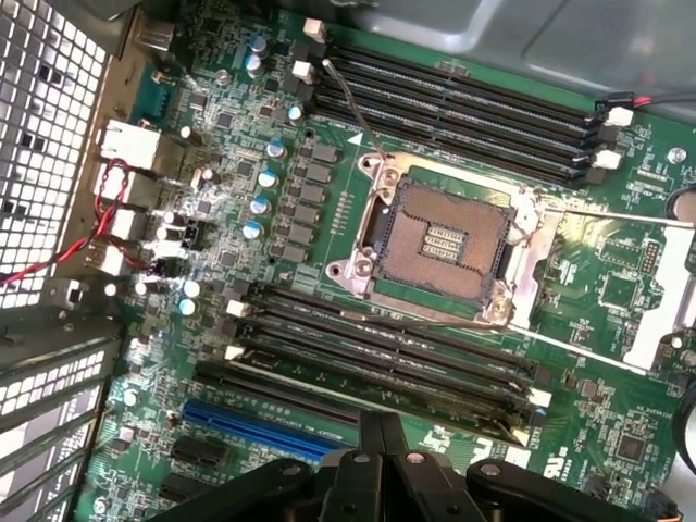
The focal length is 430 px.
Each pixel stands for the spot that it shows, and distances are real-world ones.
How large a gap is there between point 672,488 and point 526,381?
0.325ft

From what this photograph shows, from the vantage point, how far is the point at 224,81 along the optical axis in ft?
0.702

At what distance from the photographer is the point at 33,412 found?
166 millimetres

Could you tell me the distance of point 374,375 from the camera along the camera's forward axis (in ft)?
0.698

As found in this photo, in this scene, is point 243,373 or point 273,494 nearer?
point 273,494

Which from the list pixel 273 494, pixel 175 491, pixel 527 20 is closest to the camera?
pixel 273 494

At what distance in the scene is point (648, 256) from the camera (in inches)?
8.37

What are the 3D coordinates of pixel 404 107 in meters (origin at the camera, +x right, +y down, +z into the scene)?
(0.028, -0.078, 0.211)

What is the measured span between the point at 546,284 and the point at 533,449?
0.084 metres

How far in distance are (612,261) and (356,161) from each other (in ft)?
0.454

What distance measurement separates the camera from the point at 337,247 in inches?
8.50

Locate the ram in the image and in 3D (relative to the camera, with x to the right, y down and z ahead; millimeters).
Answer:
(380, 375), at (16, 55, 213)

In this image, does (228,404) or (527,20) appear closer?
(527,20)

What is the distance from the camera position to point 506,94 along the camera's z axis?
210 mm

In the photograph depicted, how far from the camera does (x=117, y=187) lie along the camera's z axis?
0.623 feet

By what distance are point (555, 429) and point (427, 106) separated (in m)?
0.175

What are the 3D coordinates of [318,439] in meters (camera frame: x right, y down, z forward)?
(-0.015, 0.088, 0.215)

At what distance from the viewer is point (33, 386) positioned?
16.2 cm
